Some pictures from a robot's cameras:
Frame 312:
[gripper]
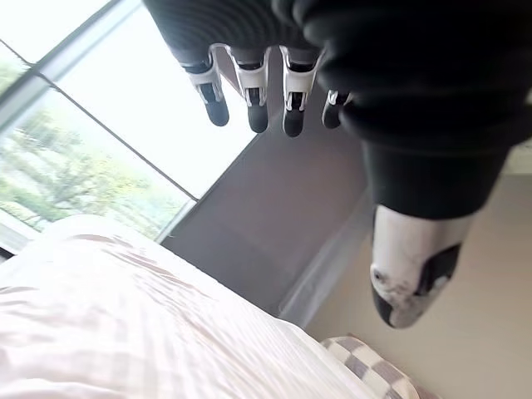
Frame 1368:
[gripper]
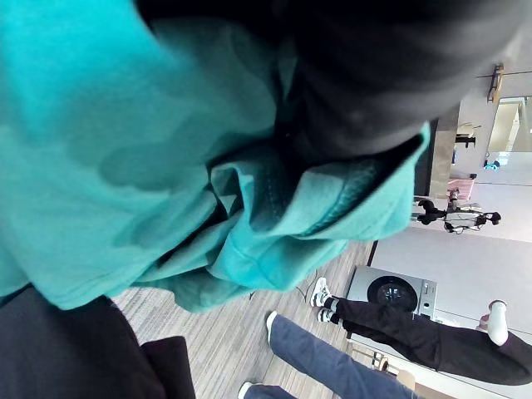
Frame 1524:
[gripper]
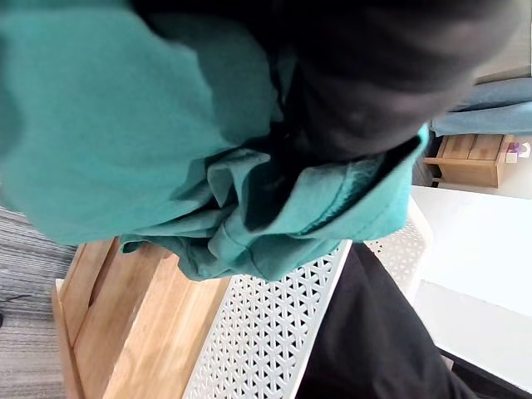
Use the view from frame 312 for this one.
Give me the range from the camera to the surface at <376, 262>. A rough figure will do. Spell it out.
seven centimetres
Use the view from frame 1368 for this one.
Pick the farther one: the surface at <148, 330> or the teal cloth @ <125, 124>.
the surface at <148, 330>
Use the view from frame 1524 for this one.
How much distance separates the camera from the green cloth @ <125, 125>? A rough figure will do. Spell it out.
seven centimetres
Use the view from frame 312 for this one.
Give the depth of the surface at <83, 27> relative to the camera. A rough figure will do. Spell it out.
one hundred sixty-seven centimetres
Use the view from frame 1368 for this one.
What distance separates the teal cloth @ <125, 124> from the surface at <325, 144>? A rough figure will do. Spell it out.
six centimetres
